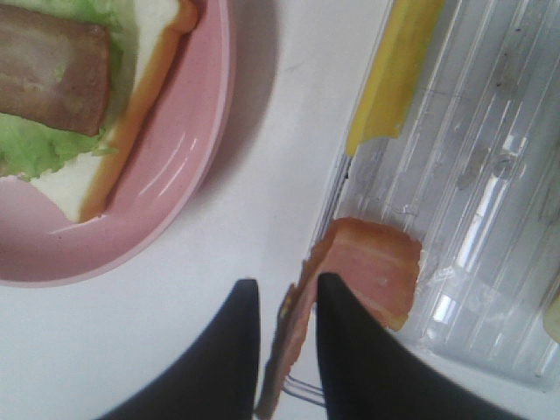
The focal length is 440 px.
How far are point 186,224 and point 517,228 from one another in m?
0.150

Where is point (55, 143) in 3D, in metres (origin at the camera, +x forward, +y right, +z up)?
(0.184, -0.093, 0.021)

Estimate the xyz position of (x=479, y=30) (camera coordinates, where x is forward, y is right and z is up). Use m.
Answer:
(0.175, 0.079, 0.065)

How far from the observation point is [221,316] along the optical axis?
0.095 metres

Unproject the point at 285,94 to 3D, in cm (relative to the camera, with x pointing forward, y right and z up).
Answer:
(19.3, 0.3, 4.4)

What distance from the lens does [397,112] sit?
6.96 inches

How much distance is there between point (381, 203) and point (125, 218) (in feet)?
0.390

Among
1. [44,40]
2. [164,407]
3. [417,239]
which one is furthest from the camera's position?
[417,239]

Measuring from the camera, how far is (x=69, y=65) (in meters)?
0.168

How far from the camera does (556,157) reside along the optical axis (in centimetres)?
18.1

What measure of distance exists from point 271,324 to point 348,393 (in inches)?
5.69

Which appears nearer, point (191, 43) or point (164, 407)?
point (164, 407)

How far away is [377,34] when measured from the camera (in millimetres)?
182

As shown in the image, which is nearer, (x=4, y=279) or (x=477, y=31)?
(x=477, y=31)

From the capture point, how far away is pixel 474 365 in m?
0.206

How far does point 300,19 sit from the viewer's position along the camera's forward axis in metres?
0.186

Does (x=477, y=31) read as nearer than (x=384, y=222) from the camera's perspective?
Yes

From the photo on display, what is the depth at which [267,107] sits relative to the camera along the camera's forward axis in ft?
0.643

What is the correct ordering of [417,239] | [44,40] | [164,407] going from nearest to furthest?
[164,407] < [44,40] < [417,239]

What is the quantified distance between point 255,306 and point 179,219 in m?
0.119

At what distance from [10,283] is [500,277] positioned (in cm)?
22.0

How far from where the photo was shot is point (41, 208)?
214mm

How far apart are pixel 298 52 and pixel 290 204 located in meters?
0.068
